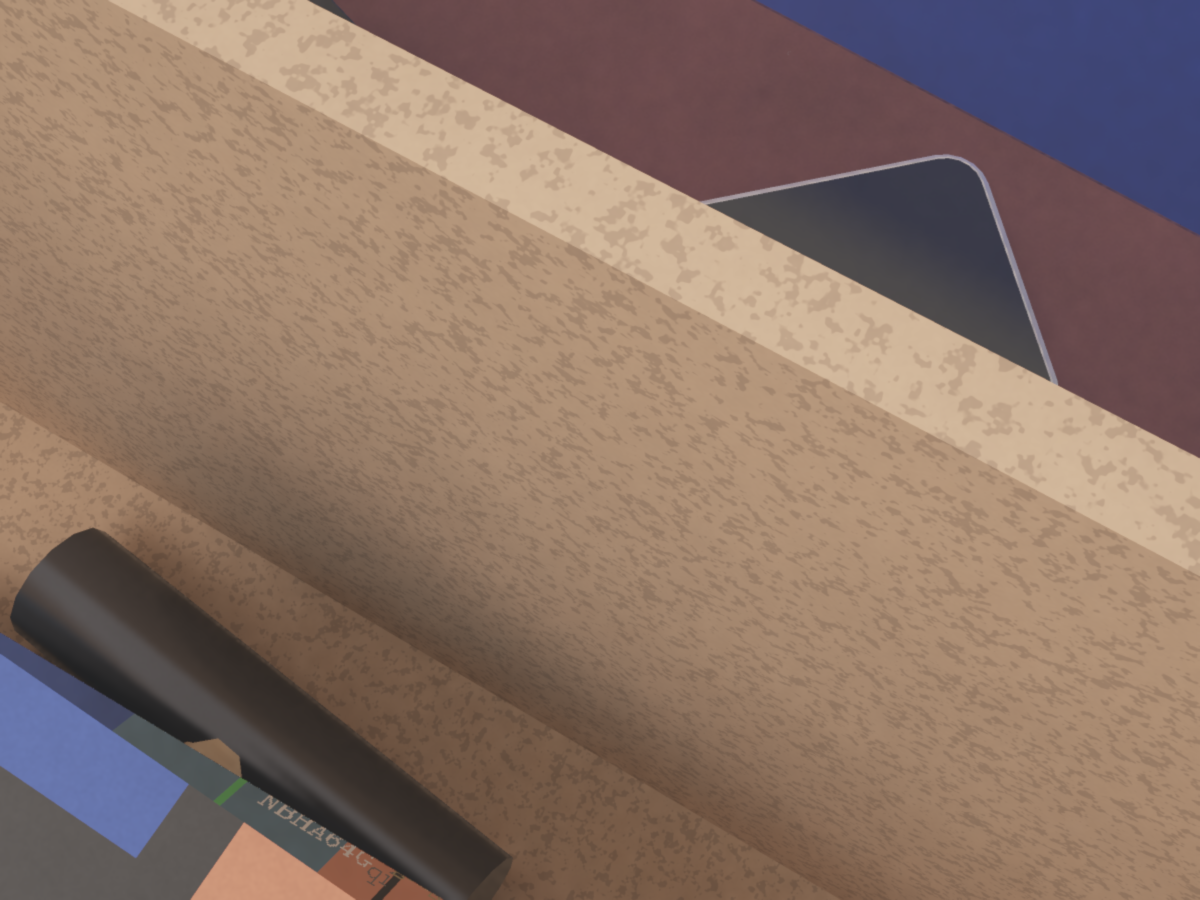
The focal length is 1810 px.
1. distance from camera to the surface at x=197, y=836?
21.9 centimeters
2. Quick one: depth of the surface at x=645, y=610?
26.4 centimeters
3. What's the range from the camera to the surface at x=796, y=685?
25.4 centimeters
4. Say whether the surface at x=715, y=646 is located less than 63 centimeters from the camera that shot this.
yes
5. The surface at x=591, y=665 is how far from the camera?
31.0 centimeters
